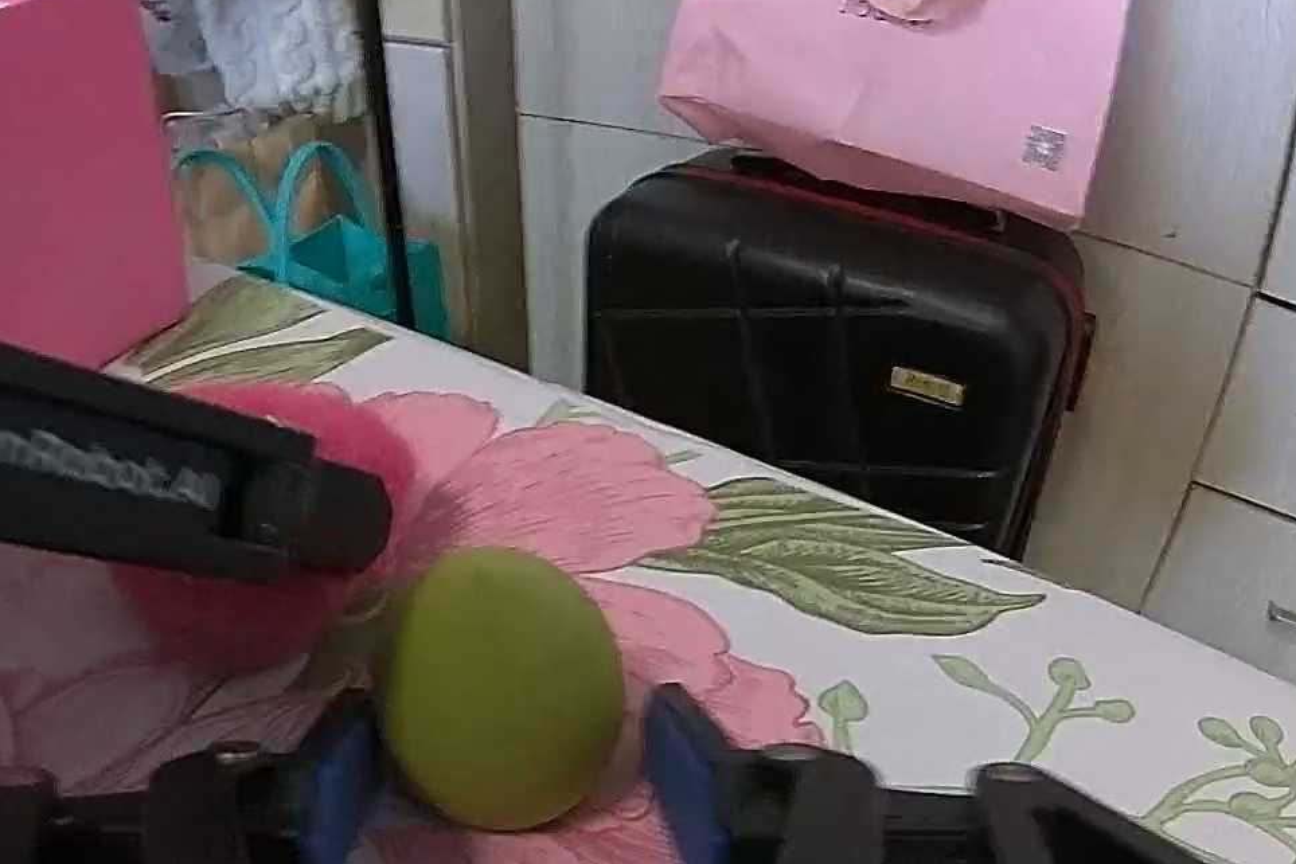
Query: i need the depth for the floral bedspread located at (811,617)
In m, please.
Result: 0.188 m.
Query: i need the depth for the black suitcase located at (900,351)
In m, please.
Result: 0.604 m.
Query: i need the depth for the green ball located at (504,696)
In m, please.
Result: 0.131 m.
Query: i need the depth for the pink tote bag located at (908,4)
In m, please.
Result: 0.573 m.
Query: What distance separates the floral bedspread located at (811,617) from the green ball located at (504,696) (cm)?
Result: 8.2 cm.
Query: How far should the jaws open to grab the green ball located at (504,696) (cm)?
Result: 3.3 cm.
